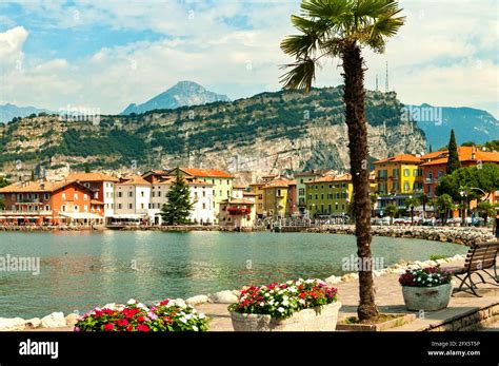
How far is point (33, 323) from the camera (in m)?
13.672
